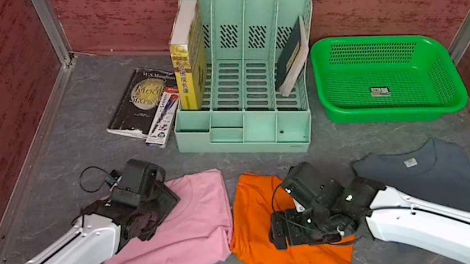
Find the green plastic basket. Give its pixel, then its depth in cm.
(358, 80), 117.1 cm
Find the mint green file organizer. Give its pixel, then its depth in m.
(257, 62), 1.205 m
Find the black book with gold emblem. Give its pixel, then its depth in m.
(134, 113), 1.068 m
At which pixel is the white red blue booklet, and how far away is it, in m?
(164, 115), 1.048 m
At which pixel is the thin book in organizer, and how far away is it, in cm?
(293, 60), 102.9 cm
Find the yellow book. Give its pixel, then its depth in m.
(190, 60), 0.910 m
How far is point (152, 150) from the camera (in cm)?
102.0
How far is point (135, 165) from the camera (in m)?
0.70
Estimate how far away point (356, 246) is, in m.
0.87
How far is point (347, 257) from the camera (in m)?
0.85
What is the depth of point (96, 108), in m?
1.11
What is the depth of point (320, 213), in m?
0.64
